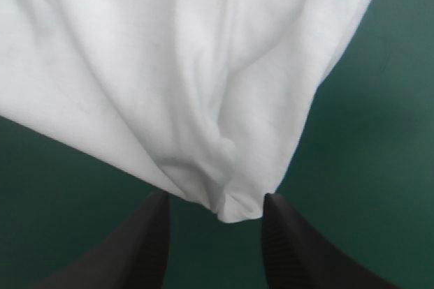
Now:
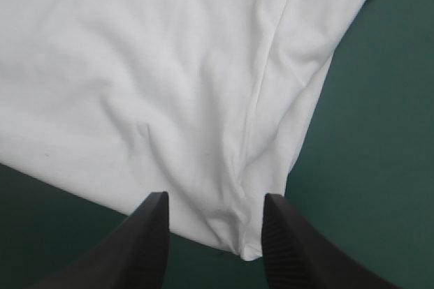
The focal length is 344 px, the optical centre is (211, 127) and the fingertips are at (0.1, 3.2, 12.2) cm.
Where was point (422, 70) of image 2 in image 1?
out of view
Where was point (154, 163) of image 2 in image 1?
[76, 55]
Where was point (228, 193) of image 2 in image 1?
[187, 134]
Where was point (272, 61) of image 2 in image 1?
out of view
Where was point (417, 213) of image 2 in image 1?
out of view
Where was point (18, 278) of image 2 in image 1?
out of view
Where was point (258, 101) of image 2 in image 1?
out of view
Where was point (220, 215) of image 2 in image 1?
[179, 163]
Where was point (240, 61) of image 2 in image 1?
out of view
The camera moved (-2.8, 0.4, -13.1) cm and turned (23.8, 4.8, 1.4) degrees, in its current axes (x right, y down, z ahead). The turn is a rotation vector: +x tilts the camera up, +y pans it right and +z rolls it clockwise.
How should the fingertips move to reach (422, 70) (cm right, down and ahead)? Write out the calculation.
In image 1: out of view, so can't triangulate
Depth ≈ 25.5 cm
Right of the camera ≈ 15.4 cm
Down from the camera ≈ -4.1 cm
From the fingertips = (right, down, depth) - fingertips = (15.4, -4.1, 25.5) - (0.1, 3.2, 12.2) = (15.3, -7.3, 13.3) cm
Between the fingers? no
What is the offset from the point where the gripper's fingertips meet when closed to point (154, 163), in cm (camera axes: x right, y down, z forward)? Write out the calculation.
In image 1: (76, 55)
Lens distortion: small
Without the rotation = (76, 55) rotated by (-23.8, -4.8, -1.4) degrees = (41, 204)
Parallax in x = 41 - 154 = -113 px
Pixels from centre = 41 - 211 = -170 px
Depth = (focal length * move right - pixels from centre * move ahead) / parallax = (344 * (-2.8) - (-170) * (-13.1)) / (-113) = (-963.2 - 2227) / (-113) = -3190.2 / (-113) = 28.2 cm
Right of the camera = (x - centre x) * depth / focal length = (154 - 211) * 28.2 / 344 = -4.7 cm
Down from the camera = (y - centre y) * depth / focal length = (163 - 127) * 28.2 / 344 = 3.0 cm
From the fingertips = (right, down, depth) - fingertips = (-4.7, 3.0, 28.2) - (0.1, 3.2, 12.2) = (-4.8, -0.2, 16.0) cm
Between the fingers? no
